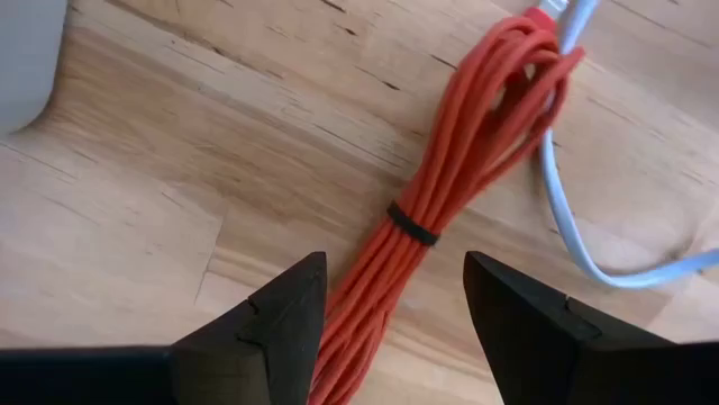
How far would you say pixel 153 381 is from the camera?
0.036m

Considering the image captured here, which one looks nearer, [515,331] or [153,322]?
[515,331]

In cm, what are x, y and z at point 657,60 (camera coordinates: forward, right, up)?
(11.0, 8.9, 4.4)

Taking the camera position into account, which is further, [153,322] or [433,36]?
[153,322]

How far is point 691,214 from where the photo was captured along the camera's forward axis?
0.419 feet

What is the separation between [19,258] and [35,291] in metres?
0.013

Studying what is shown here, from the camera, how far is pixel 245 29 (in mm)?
103

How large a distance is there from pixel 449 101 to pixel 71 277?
139 millimetres

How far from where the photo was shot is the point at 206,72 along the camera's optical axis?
106mm

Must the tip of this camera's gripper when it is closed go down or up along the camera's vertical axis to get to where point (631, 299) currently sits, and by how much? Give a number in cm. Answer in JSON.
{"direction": "down", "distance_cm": 1.8}

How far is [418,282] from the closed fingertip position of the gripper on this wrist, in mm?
27

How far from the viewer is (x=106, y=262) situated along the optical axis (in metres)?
0.124

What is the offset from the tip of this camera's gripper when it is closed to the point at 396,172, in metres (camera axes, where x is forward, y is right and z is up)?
(0.010, -0.001, 0.029)

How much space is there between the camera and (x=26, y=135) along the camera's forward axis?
110 millimetres

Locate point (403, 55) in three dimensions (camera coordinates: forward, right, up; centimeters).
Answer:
(10.7, 1.1, 4.4)

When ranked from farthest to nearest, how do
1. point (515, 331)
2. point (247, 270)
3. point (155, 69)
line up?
point (247, 270), point (155, 69), point (515, 331)

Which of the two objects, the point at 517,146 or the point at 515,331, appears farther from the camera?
the point at 517,146

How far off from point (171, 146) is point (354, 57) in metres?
0.063

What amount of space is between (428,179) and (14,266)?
14.3cm

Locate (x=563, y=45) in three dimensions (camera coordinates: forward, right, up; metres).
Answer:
(0.106, 0.058, 0.046)

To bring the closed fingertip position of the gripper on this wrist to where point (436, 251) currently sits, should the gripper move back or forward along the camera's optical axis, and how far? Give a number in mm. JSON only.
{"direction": "forward", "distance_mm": 19}

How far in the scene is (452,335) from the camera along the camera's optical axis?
0.141 metres

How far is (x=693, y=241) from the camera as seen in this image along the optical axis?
13.1 cm

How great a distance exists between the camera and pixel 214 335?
0.060 metres

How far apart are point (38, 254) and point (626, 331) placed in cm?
16.7

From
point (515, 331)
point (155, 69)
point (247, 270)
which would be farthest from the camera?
point (247, 270)
